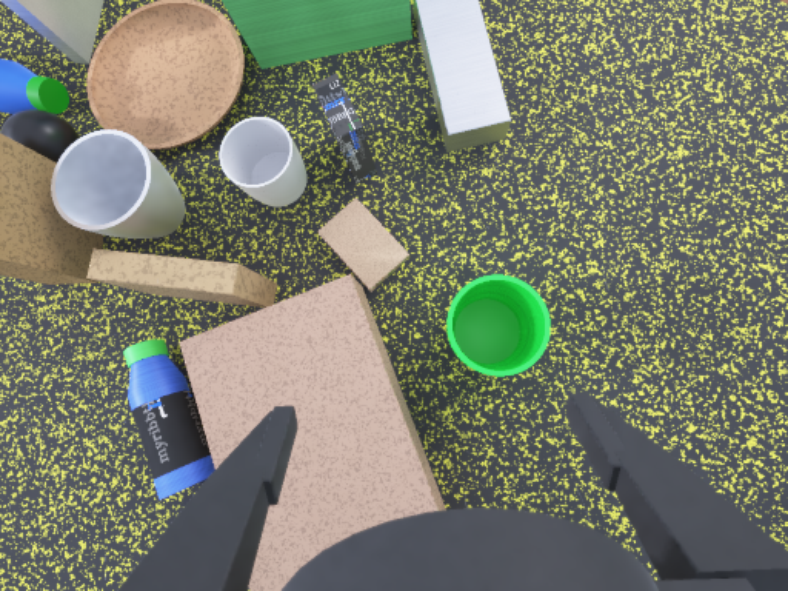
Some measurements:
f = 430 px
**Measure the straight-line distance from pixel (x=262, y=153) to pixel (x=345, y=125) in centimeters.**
11.3

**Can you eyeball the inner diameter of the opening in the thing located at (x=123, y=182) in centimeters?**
7.3

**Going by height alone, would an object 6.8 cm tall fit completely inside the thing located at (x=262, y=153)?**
no

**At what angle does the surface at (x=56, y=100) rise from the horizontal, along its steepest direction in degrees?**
90

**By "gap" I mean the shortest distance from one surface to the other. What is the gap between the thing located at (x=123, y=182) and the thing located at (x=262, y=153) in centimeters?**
4.7

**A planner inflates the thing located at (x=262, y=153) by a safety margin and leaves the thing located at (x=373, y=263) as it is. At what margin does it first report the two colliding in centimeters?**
3.7

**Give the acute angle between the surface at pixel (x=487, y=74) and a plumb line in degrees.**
90

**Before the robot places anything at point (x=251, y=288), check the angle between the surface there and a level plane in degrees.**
90

